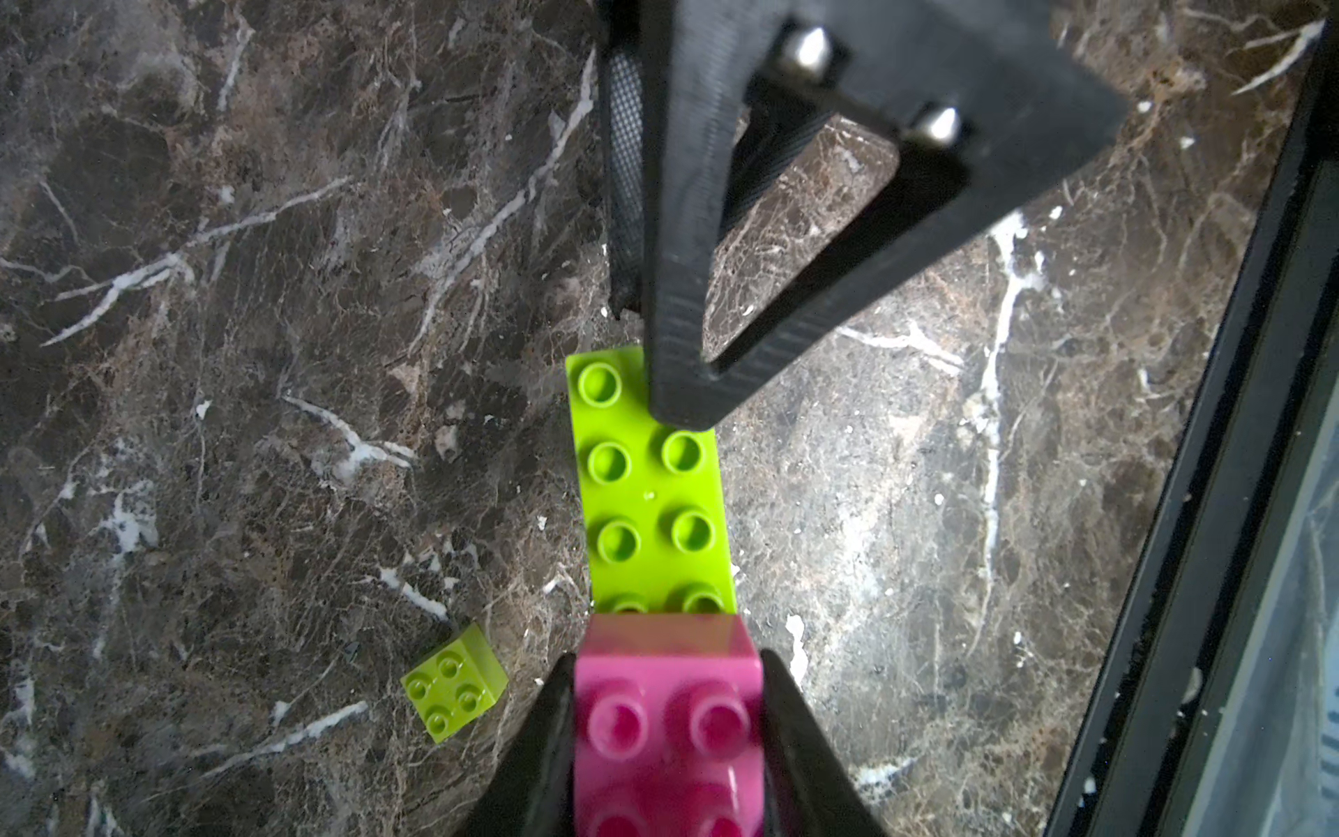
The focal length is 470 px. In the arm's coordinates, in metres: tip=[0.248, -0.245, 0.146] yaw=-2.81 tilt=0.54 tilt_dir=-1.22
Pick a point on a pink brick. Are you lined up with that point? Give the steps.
Pink brick: pixel (667, 777)
Where the gripper would land: (658, 672)
Error right in the image ≈ 0.001 m
Error up in the image ≈ -0.003 m
Image right, in the arm's axes = (cos(yaw), sin(yaw)) = (cos(-2.81), sin(-2.81)) = (-0.946, -0.326)
Image up, in the arm's axes = (-sin(yaw), cos(yaw)) = (0.326, -0.946)
Move = error right × image right + error up × image up = 0.001 × (-0.946, -0.326) + (-0.003) × (0.326, -0.946) = (-0.002, 0.003) m
Goal = tip + move = (0.248, -0.245) + (-0.002, 0.003) = (0.246, -0.242) m
Length of the move = √((-0.002)² + 0.003²) = 0.004 m
Lined up (within 0.02 m)? 0.004 < 0.02, so yes
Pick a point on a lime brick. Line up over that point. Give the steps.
Lime brick: pixel (653, 507)
Where the gripper would land: (658, 672)
Error right in the image ≈ -0.001 m
Error up in the image ≈ 0.030 m
Image right, in the arm's axes = (cos(yaw), sin(yaw)) = (cos(-2.81), sin(-2.81)) = (-0.946, -0.326)
Image up, in the arm's axes = (-sin(yaw), cos(yaw)) = (0.326, -0.946)
Move = error right × image right + error up × image up = -0.001 × (-0.946, -0.326) + 0.030 × (0.326, -0.946) = (0.011, -0.028) m
Goal = tip + move = (0.248, -0.245) + (0.011, -0.028) = (0.259, -0.273) m
Length of the move = √(0.011² + (-0.028)²) = 0.030 m
Lined up already (within 0.02 m)? 0.030 ≥ 0.02, so no
